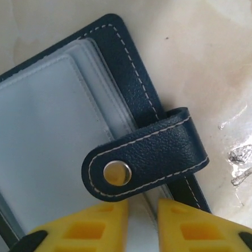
Operator: To aim at the card holder at (48, 137), must I shift up or down in what my camera sees? Format: JSON
Robot: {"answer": "up"}
Operator: Looking at the image, is the card holder at (48, 137) situated on the gripper's left or right? Format: JSON
Robot: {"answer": "left"}
Operator: What's the camera's distance to the card holder at (48, 137) (inches)? Format: JSON
Robot: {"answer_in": 3.7}
